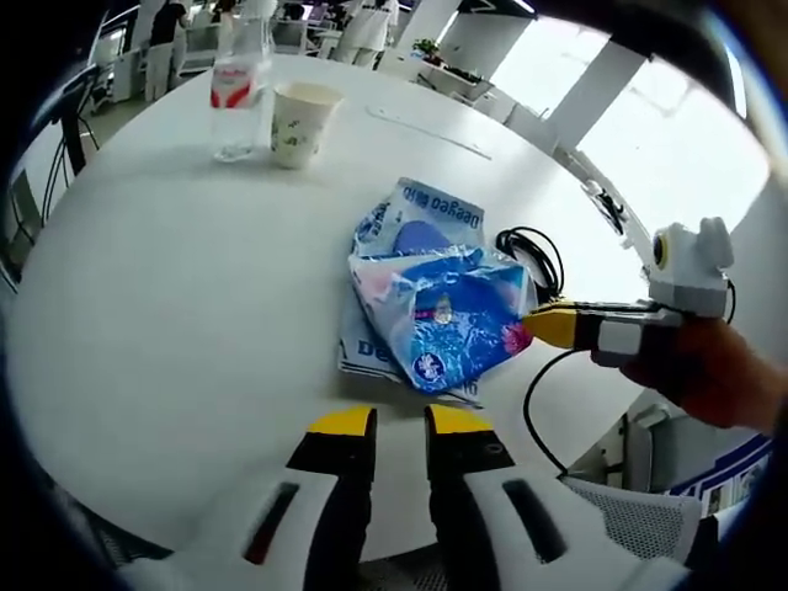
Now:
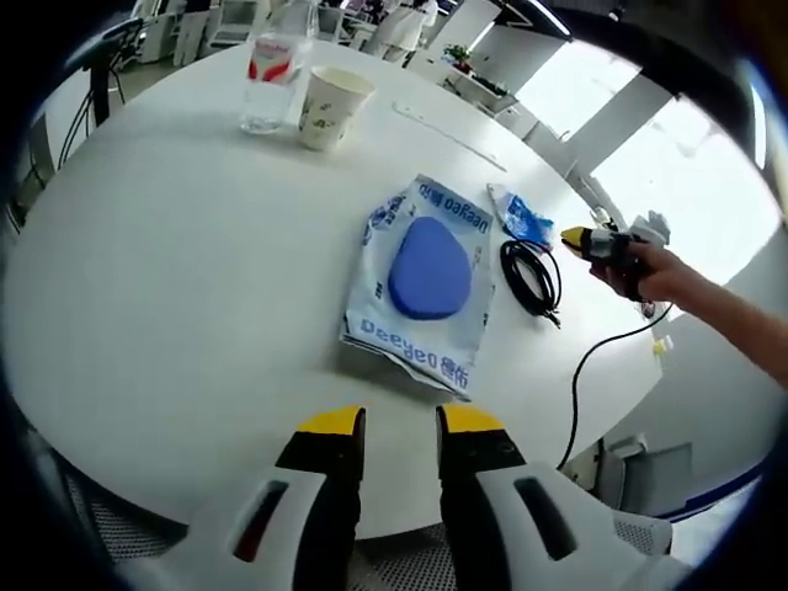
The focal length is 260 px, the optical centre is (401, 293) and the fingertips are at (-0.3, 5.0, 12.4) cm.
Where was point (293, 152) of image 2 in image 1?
[269, 174]
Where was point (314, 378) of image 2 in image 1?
[319, 406]
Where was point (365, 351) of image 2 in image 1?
[365, 376]
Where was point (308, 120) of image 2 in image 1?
[279, 139]
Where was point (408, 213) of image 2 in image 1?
[394, 220]
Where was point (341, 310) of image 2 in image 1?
[337, 334]
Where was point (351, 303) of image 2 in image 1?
[346, 325]
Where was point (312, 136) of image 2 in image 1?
[285, 155]
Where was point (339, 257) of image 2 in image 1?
[328, 277]
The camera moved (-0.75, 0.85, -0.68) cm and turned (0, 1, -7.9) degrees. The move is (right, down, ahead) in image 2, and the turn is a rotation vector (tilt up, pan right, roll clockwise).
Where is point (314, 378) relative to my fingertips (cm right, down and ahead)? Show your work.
Match in image 1: (319, 406)
Lens distortion: too large to triangulate
Estimated depth ≈ 14.1 cm
Right of the camera ≈ -5.1 cm
Down from the camera ≈ 5.0 cm
Offset = (right, down, depth) - fingertips = (-5.1, 5.0, 14.1) - (-0.3, 5.0, 12.4) = (-4.8, 0.0, 1.7) cm
Between the fingers? no
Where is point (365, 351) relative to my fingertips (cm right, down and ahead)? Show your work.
Match in image 1: (365, 376)
Lens distortion: too large to triangulate
Estimated depth ≈ 16.5 cm
Right of the camera ≈ -2.4 cm
Down from the camera ≈ 3.8 cm
Offset = (right, down, depth) - fingertips = (-2.4, 3.8, 16.5) - (-0.3, 5.0, 12.4) = (-2.1, -1.2, 4.1) cm
Between the fingers? no
